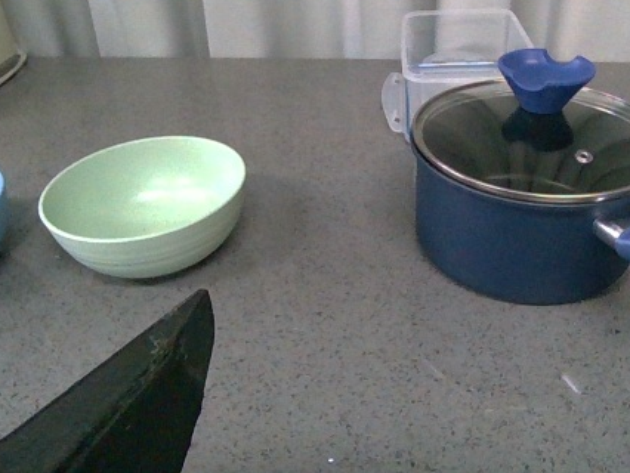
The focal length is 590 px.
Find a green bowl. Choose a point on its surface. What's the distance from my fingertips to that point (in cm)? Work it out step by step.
Where the fingertips would meet: at (441, 306), depth: about 10.0 cm
Green bowl: at (147, 207), depth: about 46.1 cm
Forward = object depth - fingertip depth = 46.1 - 10.0 = 36.1 cm
Right of the fingertips: about -20.3 cm
Down from the fingertips: about 0.4 cm
Total distance = sqrt(forward^2 + right^2 + down^2) = sqrt(36.1^2 + (-20.3)^2 + 0.4^2) = 41.4 cm
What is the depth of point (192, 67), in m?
0.769
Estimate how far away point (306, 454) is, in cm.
29.3
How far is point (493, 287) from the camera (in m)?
0.382
